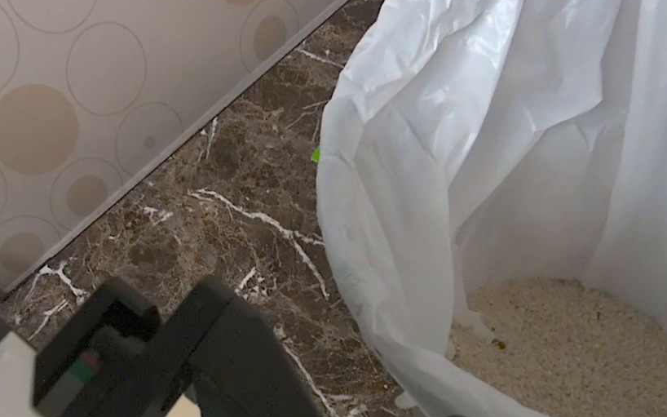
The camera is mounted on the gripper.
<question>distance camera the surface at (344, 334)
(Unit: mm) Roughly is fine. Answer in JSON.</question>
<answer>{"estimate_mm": 501}</answer>
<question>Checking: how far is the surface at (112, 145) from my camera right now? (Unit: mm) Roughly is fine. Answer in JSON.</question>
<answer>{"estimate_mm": 719}</answer>
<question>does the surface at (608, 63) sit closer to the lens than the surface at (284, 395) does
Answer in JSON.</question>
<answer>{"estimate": false}</answer>
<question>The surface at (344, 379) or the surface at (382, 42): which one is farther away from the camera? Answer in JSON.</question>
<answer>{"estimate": "surface at (344, 379)"}</answer>
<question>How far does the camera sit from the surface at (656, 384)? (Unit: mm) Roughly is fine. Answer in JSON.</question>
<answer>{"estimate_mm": 404}</answer>
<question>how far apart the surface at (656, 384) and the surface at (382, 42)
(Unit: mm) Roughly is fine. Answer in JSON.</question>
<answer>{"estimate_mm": 310}</answer>
